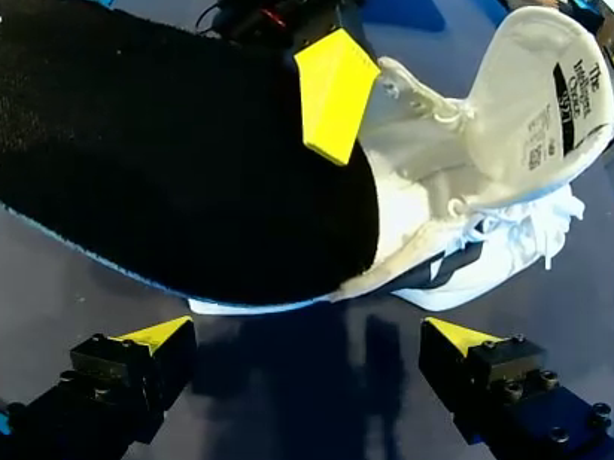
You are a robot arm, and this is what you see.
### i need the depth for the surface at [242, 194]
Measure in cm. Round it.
Maybe 8 cm.

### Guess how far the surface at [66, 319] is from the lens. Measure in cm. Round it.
18 cm from the camera.

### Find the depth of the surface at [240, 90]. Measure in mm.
It's about 81 mm away.

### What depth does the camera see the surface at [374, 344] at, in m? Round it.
Roughly 0.19 m.

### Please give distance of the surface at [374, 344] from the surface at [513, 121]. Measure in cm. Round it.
approx 15 cm

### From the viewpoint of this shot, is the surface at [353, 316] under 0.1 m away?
No.

